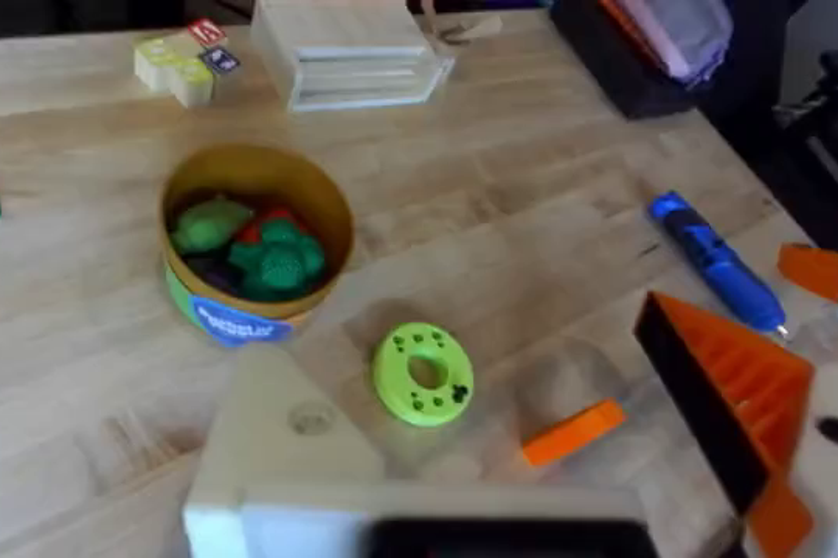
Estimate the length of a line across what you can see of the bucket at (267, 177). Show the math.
Real size ~ 13.6 cm
Edges: (164, 254), (352, 228)
Size in pixels = sqrt((352 - 164)**2 + (254 - 228)**2) = 190 px
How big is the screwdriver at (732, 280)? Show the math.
Real size ~ 24.1 cm
Edges: (655, 199), (786, 337)
Size in pixels = sqrt((786 - 655)**2 + (337 - 199)**2) = 190 px
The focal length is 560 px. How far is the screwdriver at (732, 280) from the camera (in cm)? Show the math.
Depth = focal length * real size / size in pixels = 560 * 24.1 / 190 = 71.0 cm
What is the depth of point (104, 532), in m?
0.36
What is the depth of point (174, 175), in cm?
38.8
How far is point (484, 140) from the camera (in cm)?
68.9
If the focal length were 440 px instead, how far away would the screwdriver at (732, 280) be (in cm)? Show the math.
Depth = focal length * real size / size in pixels = 440 * 24.1 / 190 = 55.8 cm
